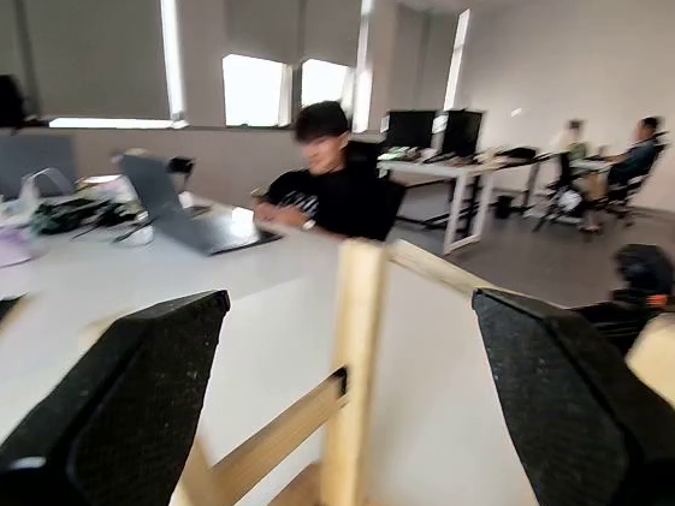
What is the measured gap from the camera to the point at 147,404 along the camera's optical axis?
0.201 ft

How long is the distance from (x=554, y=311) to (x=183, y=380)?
2.98 inches

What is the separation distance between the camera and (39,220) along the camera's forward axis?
0.942m

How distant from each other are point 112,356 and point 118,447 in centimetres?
1.4

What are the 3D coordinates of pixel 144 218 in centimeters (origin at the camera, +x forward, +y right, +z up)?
(107.0, -55.9, 10.0)

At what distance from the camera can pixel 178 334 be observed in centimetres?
7.4

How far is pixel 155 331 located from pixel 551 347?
71 mm

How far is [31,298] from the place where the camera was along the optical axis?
627mm

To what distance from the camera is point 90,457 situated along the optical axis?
0.049 meters

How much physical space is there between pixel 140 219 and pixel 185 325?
1134mm

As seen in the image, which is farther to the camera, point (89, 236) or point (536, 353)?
point (89, 236)

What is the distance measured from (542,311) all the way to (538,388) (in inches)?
0.57

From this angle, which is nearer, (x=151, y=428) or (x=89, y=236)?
(x=151, y=428)

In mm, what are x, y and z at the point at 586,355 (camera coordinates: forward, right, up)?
(59, 41, -17)

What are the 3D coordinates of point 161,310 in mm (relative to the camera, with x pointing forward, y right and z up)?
(76, -37, -12)

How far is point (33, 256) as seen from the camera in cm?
80.3

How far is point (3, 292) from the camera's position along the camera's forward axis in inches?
25.22

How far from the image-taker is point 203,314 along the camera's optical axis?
0.088 metres

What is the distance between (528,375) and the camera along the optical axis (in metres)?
0.070

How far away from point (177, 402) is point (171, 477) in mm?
14
